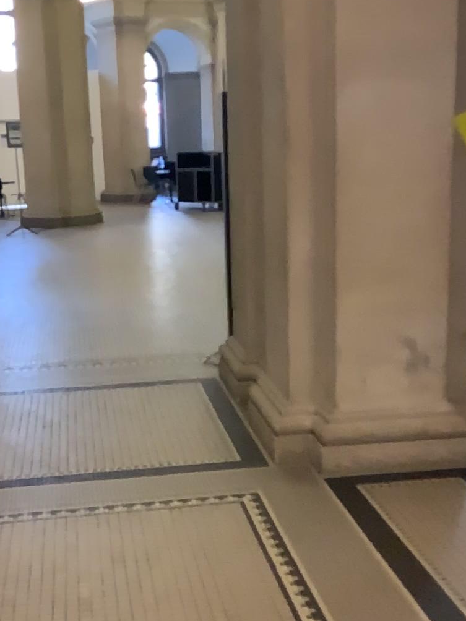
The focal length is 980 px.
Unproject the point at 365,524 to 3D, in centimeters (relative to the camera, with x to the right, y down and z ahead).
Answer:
(53, 85, 392)

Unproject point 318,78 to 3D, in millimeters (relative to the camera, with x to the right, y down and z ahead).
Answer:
(369, -1001, 4298)

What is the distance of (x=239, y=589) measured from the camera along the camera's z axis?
11.0 ft

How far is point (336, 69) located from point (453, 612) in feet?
7.46

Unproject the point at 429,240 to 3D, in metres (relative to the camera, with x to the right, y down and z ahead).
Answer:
(0.88, -0.31, 4.42)

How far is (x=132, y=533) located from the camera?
3.85m

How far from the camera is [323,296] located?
4440mm

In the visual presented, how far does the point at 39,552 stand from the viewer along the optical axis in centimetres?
368

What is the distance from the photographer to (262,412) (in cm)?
489

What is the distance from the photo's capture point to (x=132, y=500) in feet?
13.7

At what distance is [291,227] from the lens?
15.3ft

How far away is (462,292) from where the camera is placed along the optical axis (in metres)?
4.56

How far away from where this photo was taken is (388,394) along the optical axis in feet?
14.8
